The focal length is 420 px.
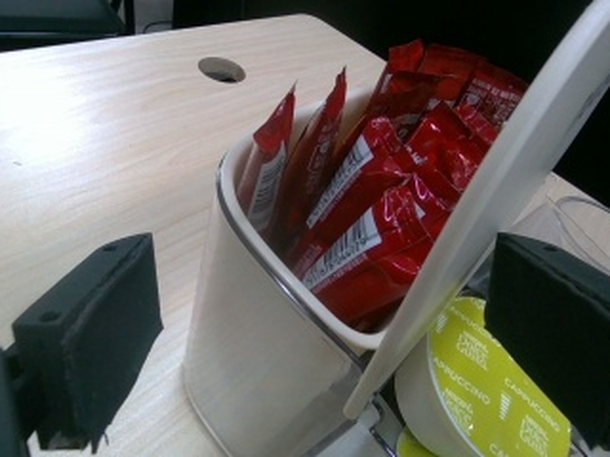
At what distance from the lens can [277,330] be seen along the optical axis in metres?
0.11

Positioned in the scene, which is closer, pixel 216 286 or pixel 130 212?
pixel 216 286

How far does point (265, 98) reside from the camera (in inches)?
16.16

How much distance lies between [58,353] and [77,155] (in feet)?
0.87

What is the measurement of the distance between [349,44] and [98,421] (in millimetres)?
586

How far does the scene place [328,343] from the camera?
9.7 centimetres

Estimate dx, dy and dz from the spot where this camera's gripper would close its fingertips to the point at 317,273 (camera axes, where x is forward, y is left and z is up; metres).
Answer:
(0.011, -0.001, -0.006)

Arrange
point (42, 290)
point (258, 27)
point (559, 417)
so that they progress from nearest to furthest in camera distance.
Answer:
1. point (559, 417)
2. point (42, 290)
3. point (258, 27)

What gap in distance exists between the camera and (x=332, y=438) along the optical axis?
0.377 ft

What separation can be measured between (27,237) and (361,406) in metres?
0.22

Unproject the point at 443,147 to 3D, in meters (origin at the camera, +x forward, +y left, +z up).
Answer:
(0.148, -0.048, 0.028)

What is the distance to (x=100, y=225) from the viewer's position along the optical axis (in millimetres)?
251

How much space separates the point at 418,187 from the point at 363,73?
1.442 ft

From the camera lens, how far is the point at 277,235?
14.7 cm

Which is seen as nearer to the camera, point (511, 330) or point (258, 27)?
point (511, 330)

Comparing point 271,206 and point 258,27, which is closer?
point 271,206

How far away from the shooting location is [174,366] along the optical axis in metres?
0.21

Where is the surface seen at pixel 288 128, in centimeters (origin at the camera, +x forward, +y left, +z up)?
(11.3, 0.5, 2.7)

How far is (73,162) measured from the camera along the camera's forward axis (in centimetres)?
27.6

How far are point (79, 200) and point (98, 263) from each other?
0.21 metres

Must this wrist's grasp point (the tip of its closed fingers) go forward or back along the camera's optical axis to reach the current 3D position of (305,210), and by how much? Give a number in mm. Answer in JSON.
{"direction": "forward", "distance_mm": 31}

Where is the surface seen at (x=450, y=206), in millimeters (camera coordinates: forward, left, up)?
(120, -41, 6)

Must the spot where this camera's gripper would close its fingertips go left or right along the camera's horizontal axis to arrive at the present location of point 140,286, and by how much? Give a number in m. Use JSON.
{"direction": "left", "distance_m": 0.037}

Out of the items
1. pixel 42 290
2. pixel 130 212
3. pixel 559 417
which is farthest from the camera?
pixel 130 212

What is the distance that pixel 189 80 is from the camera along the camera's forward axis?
1.273 ft

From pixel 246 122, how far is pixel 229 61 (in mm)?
109

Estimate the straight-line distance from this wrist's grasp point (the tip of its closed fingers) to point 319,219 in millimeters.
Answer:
26
